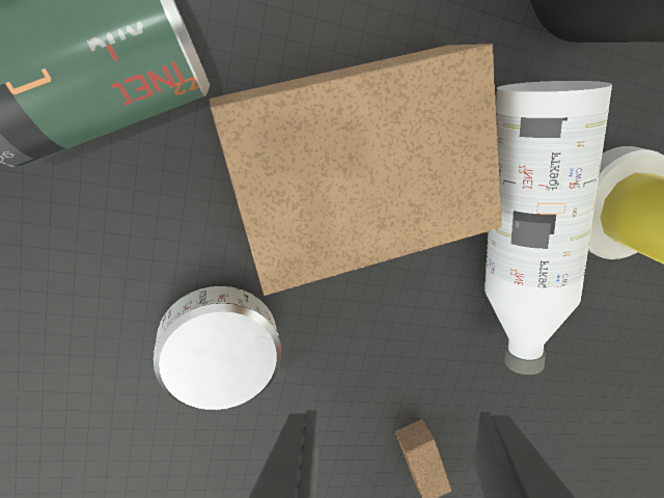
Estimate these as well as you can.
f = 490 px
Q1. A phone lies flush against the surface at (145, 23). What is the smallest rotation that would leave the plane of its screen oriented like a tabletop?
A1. Approximately 4 degrees

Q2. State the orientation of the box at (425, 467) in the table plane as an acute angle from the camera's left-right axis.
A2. Approximately 71 degrees

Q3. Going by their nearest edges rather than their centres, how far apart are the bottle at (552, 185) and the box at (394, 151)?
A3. Approximately 1 centimeter

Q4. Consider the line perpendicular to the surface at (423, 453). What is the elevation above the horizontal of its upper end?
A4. Approximately 90 degrees

